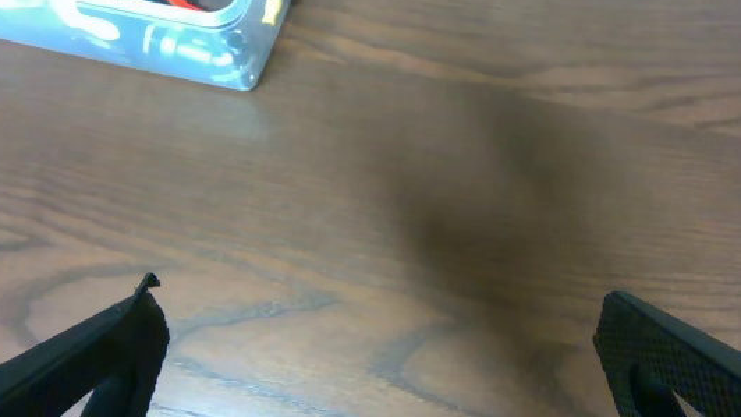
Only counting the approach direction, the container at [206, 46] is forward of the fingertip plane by 0.215 m.
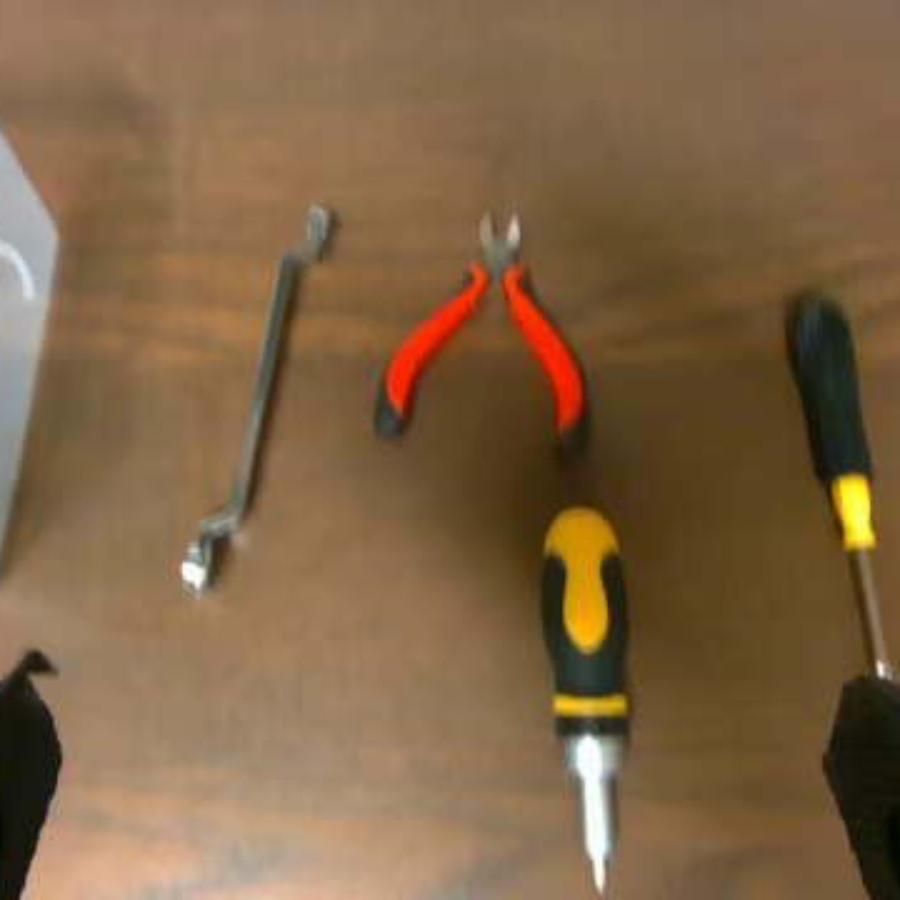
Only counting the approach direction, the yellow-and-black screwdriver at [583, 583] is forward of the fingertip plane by 0.154 m.
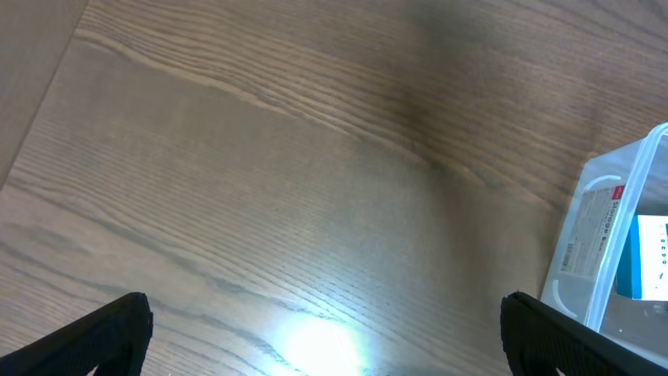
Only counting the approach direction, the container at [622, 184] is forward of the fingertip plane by 0.187 m.
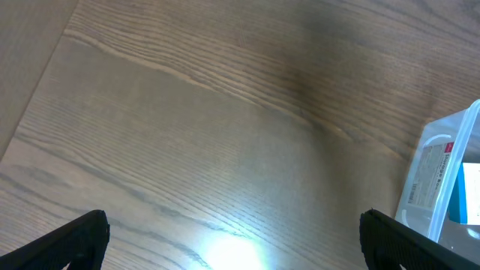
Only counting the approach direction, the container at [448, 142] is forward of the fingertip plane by 0.188 m.
